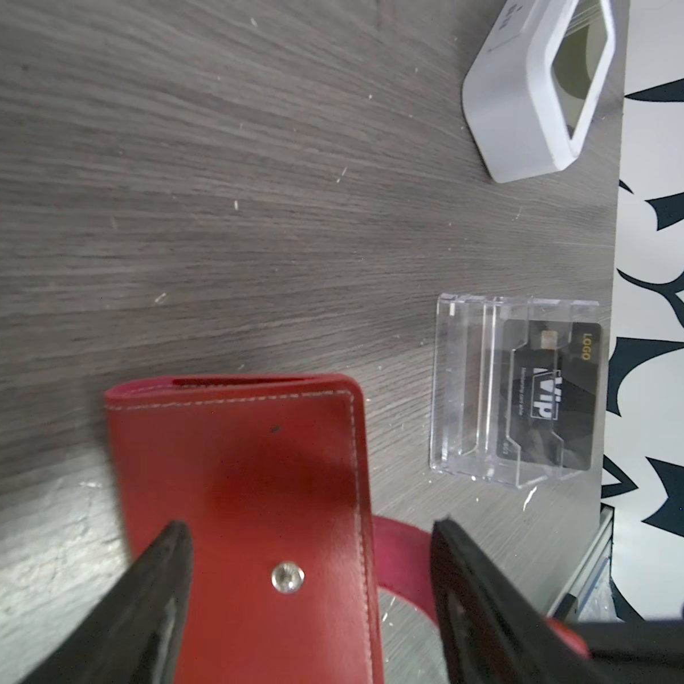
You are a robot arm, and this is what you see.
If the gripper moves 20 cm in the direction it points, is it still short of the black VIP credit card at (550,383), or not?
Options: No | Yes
No
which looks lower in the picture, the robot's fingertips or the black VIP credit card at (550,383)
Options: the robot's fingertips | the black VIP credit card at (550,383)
the robot's fingertips
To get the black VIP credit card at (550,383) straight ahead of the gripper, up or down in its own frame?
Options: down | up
down
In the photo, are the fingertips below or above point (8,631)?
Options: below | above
above
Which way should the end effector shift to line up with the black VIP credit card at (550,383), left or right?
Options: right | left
right
